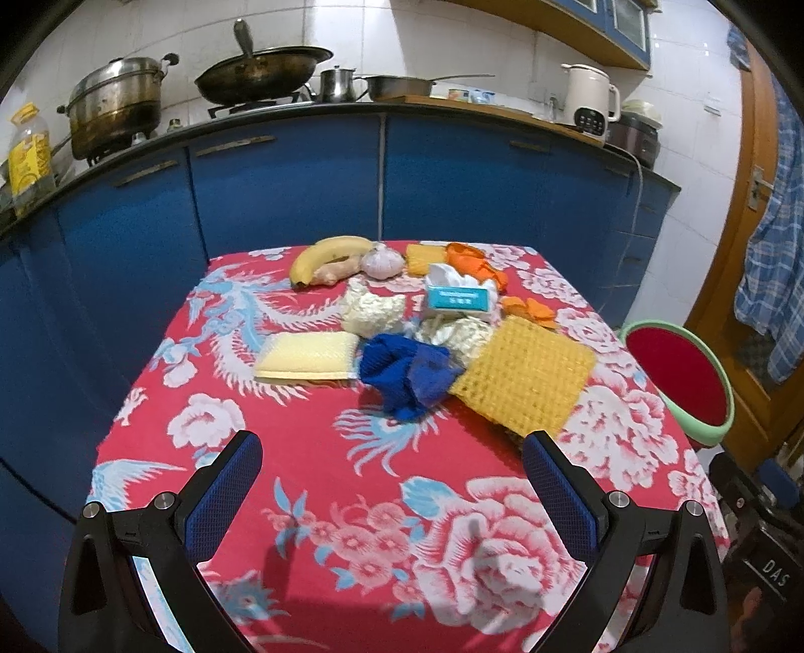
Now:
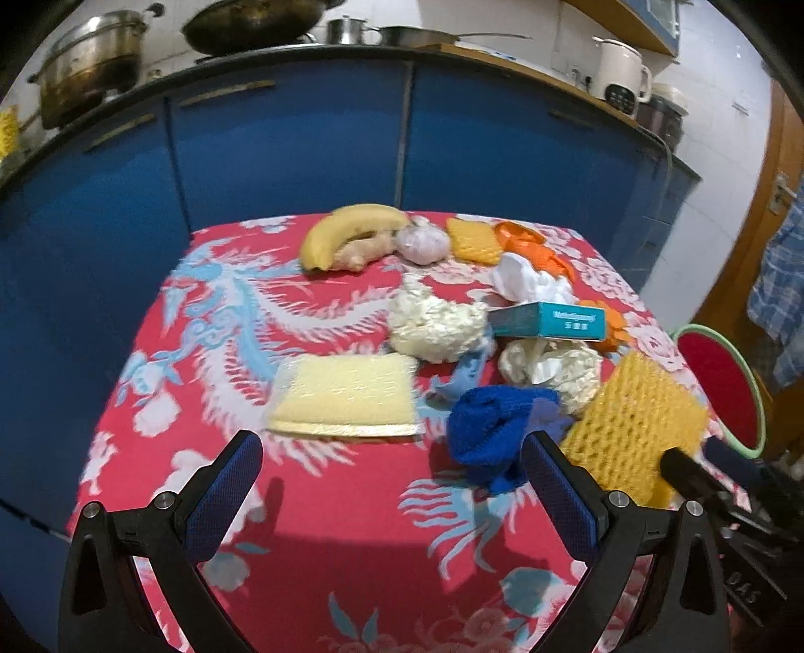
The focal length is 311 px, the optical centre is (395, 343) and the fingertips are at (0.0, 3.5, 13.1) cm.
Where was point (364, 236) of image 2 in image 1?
[338, 260]
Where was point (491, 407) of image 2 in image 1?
[381, 344]
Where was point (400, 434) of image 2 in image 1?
[339, 378]
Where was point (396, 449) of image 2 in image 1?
[338, 391]
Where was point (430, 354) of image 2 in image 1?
[366, 332]
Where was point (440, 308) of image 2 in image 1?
[372, 299]
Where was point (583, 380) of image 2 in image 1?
[470, 340]
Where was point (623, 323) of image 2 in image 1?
[552, 314]
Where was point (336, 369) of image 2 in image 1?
[303, 341]
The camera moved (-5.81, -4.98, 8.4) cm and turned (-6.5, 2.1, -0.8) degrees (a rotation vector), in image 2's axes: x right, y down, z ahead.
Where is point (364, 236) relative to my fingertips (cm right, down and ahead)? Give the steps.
In image 1: (338, 260)
Lens distortion: small
Corrected for the turn = (338, 260) rotated by (6.5, -2.1, 0.8) degrees = (325, 219)
Parallax in x = 325 − 364 = -39 px
Pixels from centre = 325 − 395 = -70 px
Depth = (focal length × move right − pixels from centre × move ahead) / parallax = (311 × (-5.81) − (-70) × 8.4) / (-39) = (-1806.91 − (-588)) / (-39) = -1218.91 / (-39) = 31.3 cm
Right of the camera ≈ -3.2 cm
Down from the camera ≈ -11.3 cm
Offset = (right, down, depth) − fingertips = (-3.2, -11.3, 31.3) − (0.0, 3.5, 13.1) = (-3.2, -14.8, 18.2) cm
Is that point where the fingertips would close? no
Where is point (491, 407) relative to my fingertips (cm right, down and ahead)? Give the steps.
In image 1: (381, 344)
Lens distortion: small
Corrected for the turn = (381, 344) rotated by (6.5, -2.1, 0.8) degrees = (370, 308)
Parallax in x = 370 − 491 = -121 px
Pixels from centre = 370 − 395 = -25 px
Depth = (focal length × move right − pixels from centre × move ahead) / parallax = (311 × (-5.81) − (-25) × 8.4) / (-121) = (-1806.91 − (-210)) / (-121) = -1596.91 / (-121) = 13.2 cm
Right of the camera ≈ 4.3 cm
Down from the camera ≈ 2.9 cm
Offset = (right, down, depth) − fingertips = (4.3, 2.9, 13.2) − (0.0, 3.5, 13.1) = (4.3, -0.6, 0.1) cm
Is that point where the fingertips would close? maybe
